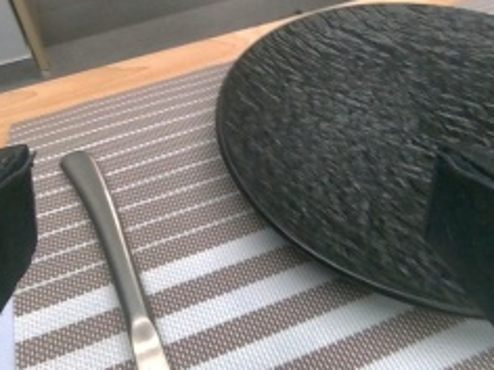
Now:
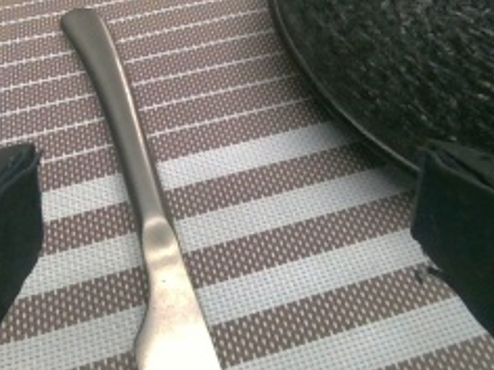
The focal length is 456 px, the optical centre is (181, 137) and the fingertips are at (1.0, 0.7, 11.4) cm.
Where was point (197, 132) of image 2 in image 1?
[171, 245]
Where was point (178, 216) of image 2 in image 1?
[159, 315]
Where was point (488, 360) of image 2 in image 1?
out of view
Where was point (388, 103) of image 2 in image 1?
[312, 210]
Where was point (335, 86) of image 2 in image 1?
[269, 201]
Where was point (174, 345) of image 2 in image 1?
out of view
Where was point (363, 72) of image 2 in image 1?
[293, 186]
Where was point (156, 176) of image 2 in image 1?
[140, 283]
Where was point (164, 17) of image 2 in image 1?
[141, 151]
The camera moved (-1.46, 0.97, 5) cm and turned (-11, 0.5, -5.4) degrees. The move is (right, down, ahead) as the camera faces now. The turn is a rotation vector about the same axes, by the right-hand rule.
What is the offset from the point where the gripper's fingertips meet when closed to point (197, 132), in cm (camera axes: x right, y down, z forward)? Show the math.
In image 1: (171, 245)
Lens distortion: small
Without the rotation = (171, 245) rotated by (11, -0.5, 5.4) degrees = (162, 154)
Shift in x = 162 - 197 = -35 px
Pixels from centre = 162 - 181 = -19 px
Depth = (focal length × move right - pixels from centre × move ahead) / shift = (456 × (-1.46) - (-19) × 5) / (-35) = (-665.76 - (-95)) / (-35) = -570.76 / (-35) = 16.3 cm
Right of the camera = (x - centre x) × depth / focal length = (197 - 181) × 16.3 / 456 = 0.6 cm
Down from the camera = (y - centre y) × depth / focal length = (132 - 137) × 16.3 / 456 = -0.2 cm
From the fingertips = (right, down, depth) - fingertips = (0.6, -0.2, 16.3) - (1.0, 0.7, 11.4) = (-0.4, -0.9, 4.9) cm
Would closing now pinch that exact spot? no
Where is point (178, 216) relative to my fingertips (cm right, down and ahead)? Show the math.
In image 1: (159, 315)
Lens distortion: small
Without the rotation = (159, 315) rotated by (11, -0.5, 5.4) degrees = (144, 217)
Shift in x = 144 - 178 = -34 px
Pixels from centre = 144 - 181 = -37 px
Depth = (focal length × move right - pixels from centre × move ahead) / shift = (456 × (-1.46) - (-37) × 5) / (-34) = (-665.76 - (-185)) / (-34) = -480.76 / (-34) = 14.1 cm
Right of the camera = (x - centre x) × depth / focal length = (178 - 181) × 14.1 / 456 = -0.1 cm
Down from the camera = (y - centre y) × depth / focal length = (216 - 137) × 14.1 / 456 = 2.4 cm
From the fingertips = (right, down, depth) - fingertips = (-0.1, 2.4, 14.1) - (1.0, 0.7, 11.4) = (-1.1, 1.7, 2.7) cm
Would closing now pinch that exact spot? no
